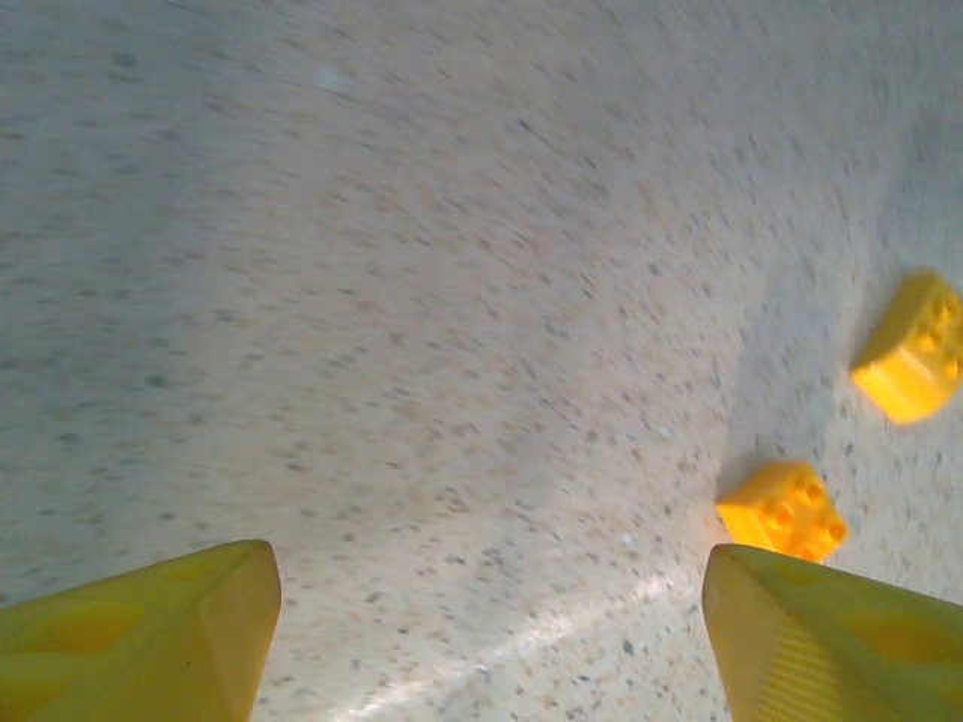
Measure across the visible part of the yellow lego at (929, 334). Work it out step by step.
Real size ~ 5.6 cm
Endpoints: (883, 411), (955, 293)
Size in pixels = sqrt((955 - 883)**2 + (411 - 293)**2) = 138 px
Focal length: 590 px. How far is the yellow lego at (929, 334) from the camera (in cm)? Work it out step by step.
Distance from the camera = focal length * real size / size in pixels = 590 * 5.6 / 138 = 23.9 cm
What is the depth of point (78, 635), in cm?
7.0
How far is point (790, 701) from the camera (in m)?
0.068
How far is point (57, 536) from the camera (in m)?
0.161
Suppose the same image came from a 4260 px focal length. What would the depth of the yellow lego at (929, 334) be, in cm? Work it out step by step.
Distance from the camera = focal length * real size / size in pixels = 4260 * 5.6 / 138 = 172.9 cm
